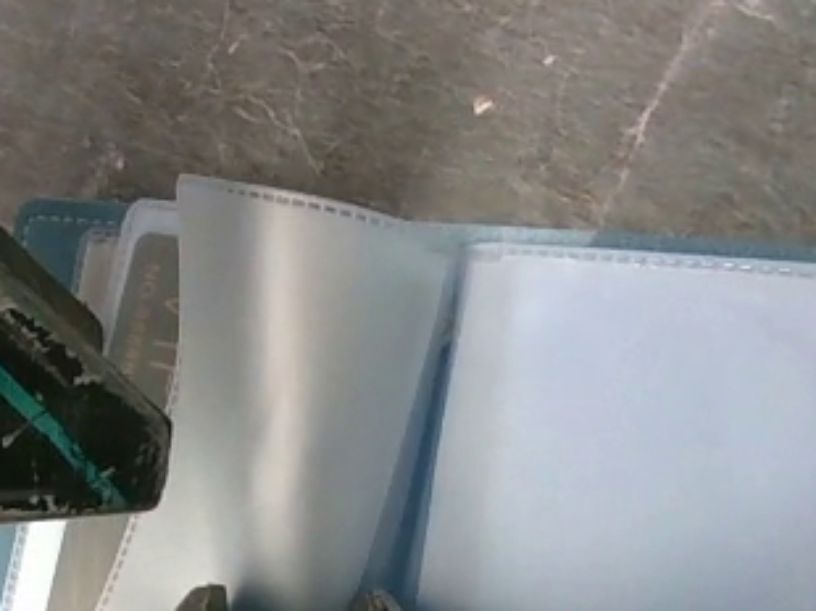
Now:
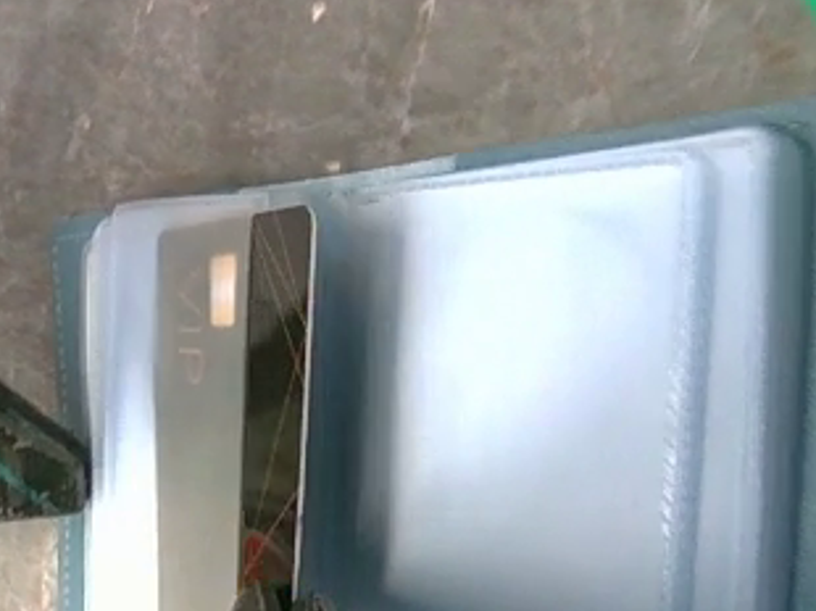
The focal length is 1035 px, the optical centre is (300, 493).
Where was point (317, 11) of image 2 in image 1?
[481, 105]
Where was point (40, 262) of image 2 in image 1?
hidden
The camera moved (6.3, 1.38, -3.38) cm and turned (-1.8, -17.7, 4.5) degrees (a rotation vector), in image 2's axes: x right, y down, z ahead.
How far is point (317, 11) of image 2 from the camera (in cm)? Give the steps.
Match in image 1: (481, 105)
Lens distortion: small
Corrected for the turn = (481, 105) rotated by (1.8, 17.7, -4.5) degrees = (808, -5)
Disparity in x = 808 - 317 = 491 px
Pixels from centre = 808 - 300 = 508 px
Depth = (focal length · move right - pixels from centre · move ahead) / disparity = (1035 · 6.3 - 508 · (-3.38)) / 491 = (6520.5 - (-1717.04)) / 491 = 8237.54 / 491 = 16.8 cm
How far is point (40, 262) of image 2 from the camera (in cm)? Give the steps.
Match in image 1: hidden, so can't triangulate
Depth ≈ 22.5 cm
